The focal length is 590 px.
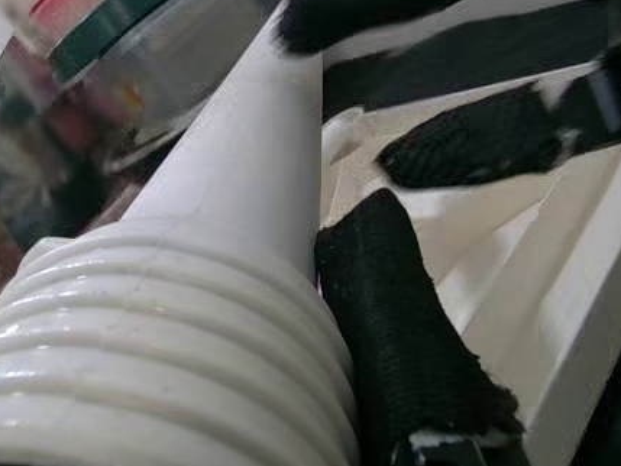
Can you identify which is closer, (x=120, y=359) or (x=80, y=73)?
(x=120, y=359)

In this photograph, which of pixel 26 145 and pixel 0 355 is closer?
pixel 0 355

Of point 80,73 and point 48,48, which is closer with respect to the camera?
point 80,73

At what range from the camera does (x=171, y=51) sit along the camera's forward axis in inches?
30.16

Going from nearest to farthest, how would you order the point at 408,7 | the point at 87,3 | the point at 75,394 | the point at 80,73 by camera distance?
the point at 75,394 → the point at 408,7 → the point at 80,73 → the point at 87,3

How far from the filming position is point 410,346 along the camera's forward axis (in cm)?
7.0

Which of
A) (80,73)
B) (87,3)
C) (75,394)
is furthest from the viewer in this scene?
(87,3)

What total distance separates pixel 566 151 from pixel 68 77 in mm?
798

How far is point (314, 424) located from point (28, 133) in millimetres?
1104

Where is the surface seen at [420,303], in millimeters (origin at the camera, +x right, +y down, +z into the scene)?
(13, 9, 73)

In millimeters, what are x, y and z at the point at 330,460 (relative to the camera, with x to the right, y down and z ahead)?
(2, 26, 67)

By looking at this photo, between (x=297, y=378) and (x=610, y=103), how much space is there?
12.8cm

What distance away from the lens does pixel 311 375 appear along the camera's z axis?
0.232ft

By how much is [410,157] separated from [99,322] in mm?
125

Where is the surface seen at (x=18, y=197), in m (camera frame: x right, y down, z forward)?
(-0.514, -0.062, 0.987)

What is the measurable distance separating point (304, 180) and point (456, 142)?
0.237 ft

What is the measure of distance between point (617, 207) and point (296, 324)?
0.920 feet

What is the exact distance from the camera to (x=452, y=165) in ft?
0.57

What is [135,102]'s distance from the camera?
2.800 feet

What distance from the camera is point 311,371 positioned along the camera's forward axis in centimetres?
7.1

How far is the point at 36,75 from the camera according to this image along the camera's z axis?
1042 mm

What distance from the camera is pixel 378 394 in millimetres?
71

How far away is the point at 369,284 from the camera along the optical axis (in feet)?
0.25
